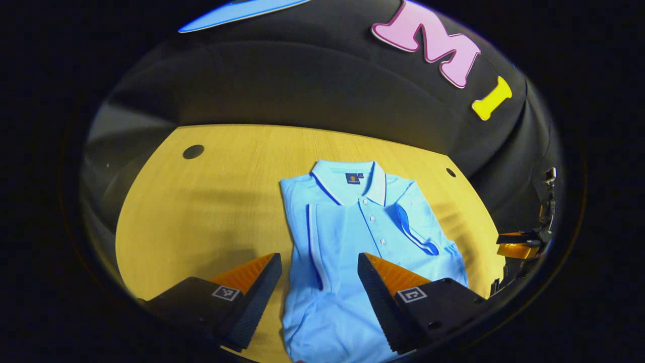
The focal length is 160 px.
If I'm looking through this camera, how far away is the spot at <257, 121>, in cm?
38.5 cm
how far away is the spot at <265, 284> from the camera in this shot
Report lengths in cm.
8.8 cm
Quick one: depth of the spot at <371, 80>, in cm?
27.5 cm
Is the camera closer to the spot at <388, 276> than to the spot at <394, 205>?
Yes
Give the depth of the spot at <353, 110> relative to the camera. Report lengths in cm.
37.2 cm
